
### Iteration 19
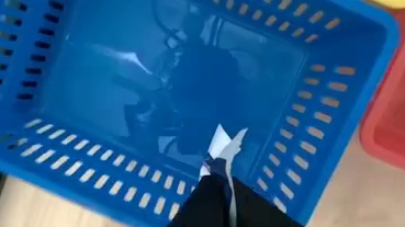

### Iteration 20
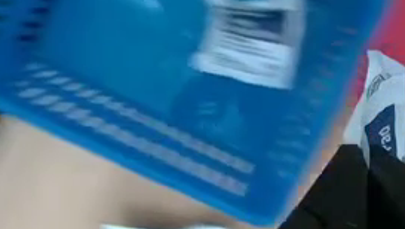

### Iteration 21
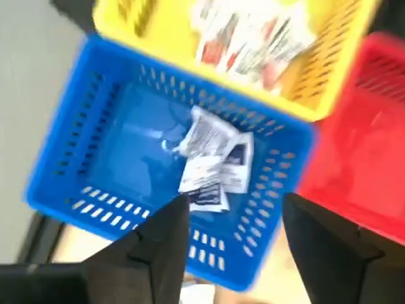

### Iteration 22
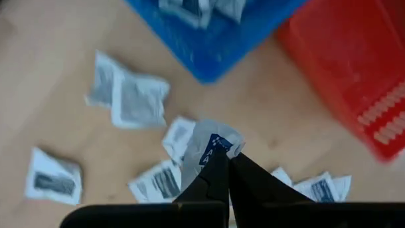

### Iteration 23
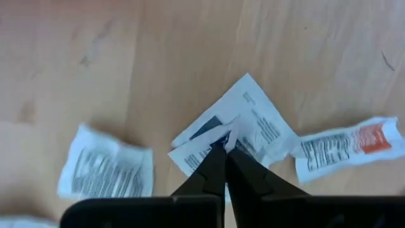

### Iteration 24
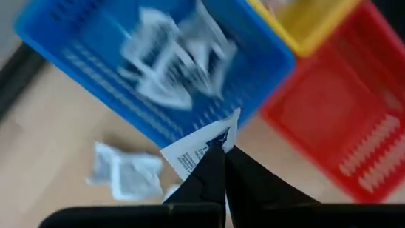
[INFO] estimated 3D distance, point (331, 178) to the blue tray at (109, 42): 9 inches.
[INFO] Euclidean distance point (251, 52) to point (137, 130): 5 inches.
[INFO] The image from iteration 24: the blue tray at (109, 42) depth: 8 inches.
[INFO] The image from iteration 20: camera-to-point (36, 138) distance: 11 inches.
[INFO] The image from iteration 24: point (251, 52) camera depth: 8 inches.
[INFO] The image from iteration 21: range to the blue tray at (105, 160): 8 inches.
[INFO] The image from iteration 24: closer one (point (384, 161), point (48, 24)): Point (48, 24).
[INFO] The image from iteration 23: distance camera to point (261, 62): 4 inches.
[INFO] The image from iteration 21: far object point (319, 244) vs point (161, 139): Point (161, 139).
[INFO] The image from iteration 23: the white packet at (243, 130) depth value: 4 inches.
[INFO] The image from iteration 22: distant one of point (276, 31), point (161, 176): Point (161, 176).
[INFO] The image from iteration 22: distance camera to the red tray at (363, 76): 8 inches.
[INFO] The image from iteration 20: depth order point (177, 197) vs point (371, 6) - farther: Point (177, 197).
